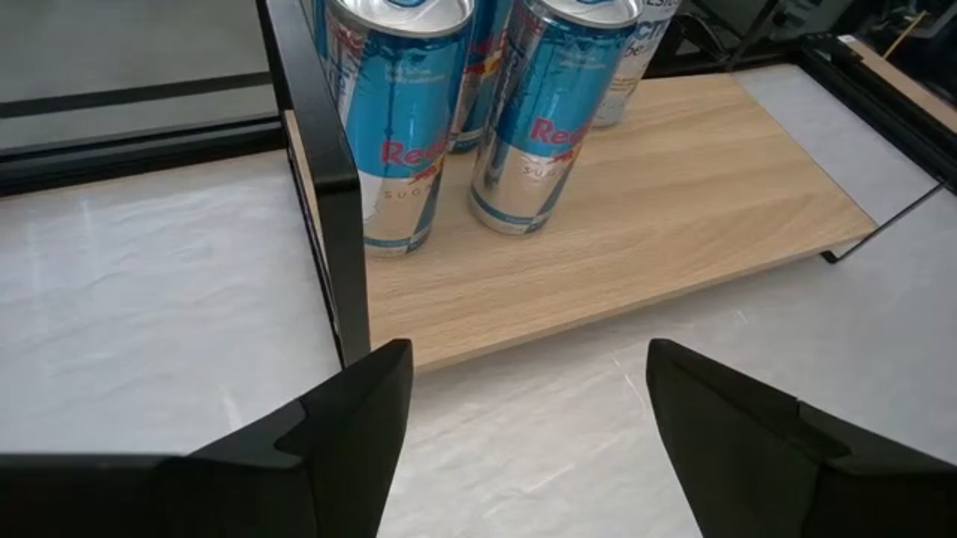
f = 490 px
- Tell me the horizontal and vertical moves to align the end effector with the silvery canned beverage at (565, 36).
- 2.2 cm to the right, 7.8 cm up
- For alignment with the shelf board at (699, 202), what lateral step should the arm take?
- 14.1 cm to the right
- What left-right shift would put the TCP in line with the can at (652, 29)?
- 9.3 cm to the right
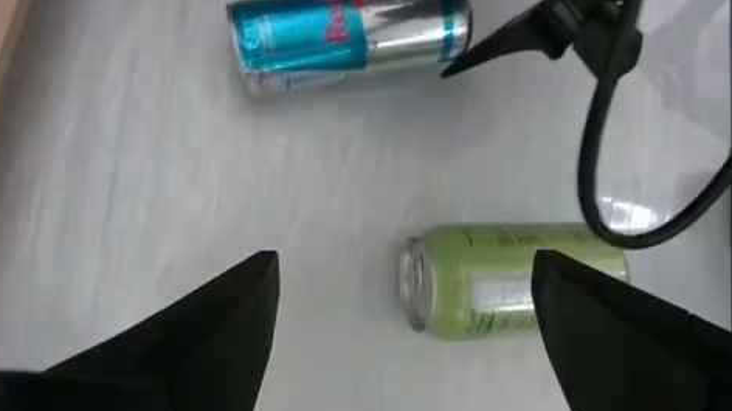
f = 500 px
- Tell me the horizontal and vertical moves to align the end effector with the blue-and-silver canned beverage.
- 2.3 cm to the left, 4.0 cm up
